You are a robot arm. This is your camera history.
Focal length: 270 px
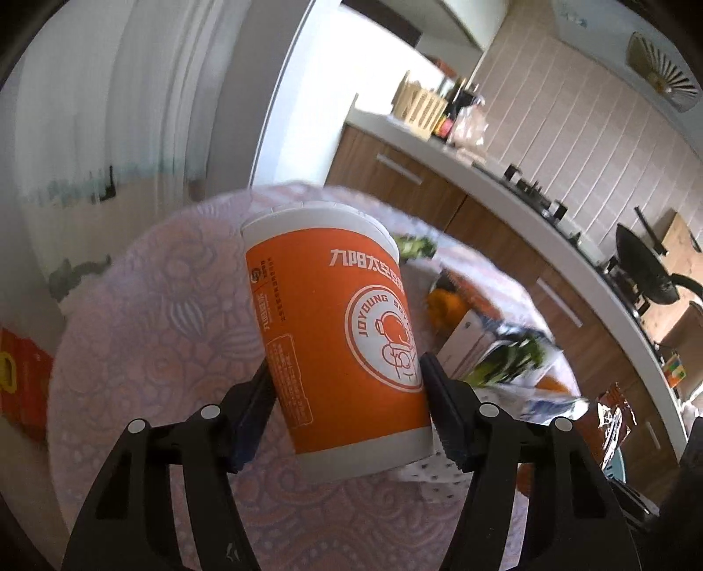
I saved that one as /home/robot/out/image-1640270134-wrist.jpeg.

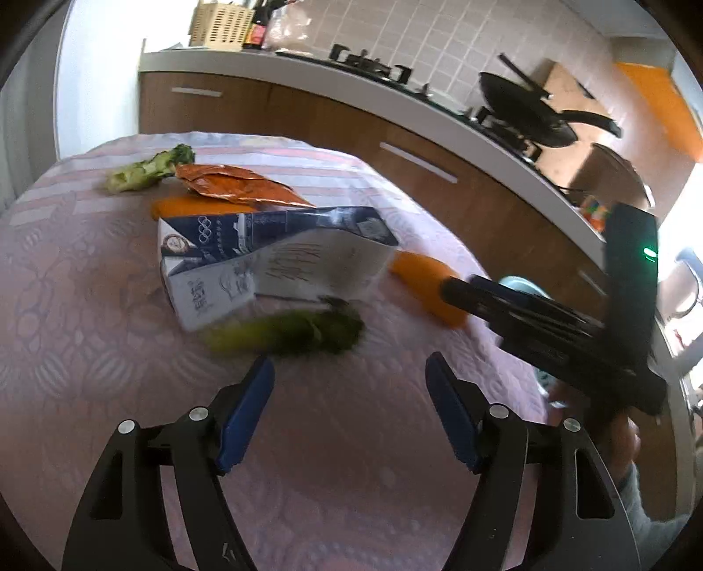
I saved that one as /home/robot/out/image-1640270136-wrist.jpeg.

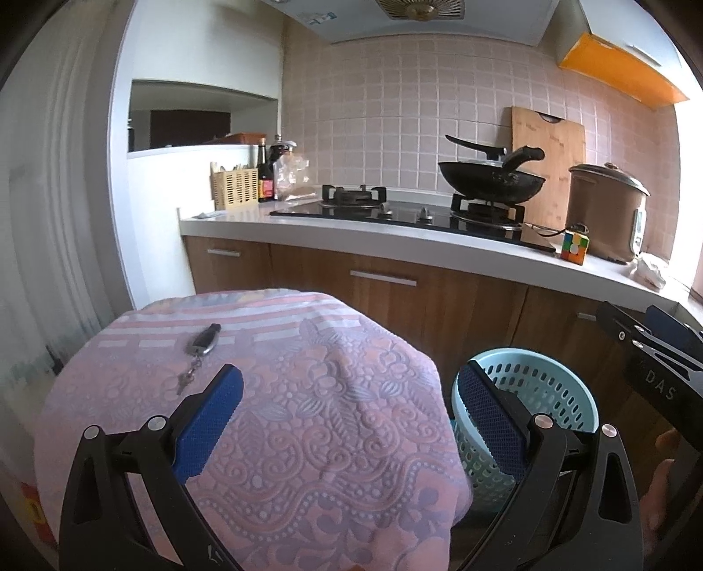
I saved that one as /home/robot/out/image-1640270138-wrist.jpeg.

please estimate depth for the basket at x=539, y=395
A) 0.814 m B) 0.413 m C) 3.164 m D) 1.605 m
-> B) 0.413 m
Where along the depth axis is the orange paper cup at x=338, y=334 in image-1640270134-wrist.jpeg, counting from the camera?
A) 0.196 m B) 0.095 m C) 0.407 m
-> B) 0.095 m
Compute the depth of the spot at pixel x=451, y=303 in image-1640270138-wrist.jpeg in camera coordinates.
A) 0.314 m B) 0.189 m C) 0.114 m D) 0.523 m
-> D) 0.523 m
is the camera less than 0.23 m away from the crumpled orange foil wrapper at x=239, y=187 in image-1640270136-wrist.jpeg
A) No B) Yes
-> B) Yes
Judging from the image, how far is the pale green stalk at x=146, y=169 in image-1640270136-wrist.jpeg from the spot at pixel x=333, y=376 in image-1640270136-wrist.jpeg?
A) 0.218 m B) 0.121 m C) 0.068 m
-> A) 0.218 m
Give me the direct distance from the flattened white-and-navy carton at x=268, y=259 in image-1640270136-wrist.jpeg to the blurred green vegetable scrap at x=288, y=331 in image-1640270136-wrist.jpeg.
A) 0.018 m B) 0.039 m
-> B) 0.039 m
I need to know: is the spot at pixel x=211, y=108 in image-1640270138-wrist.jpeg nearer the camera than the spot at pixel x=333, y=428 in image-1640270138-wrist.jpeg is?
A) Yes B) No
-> B) No
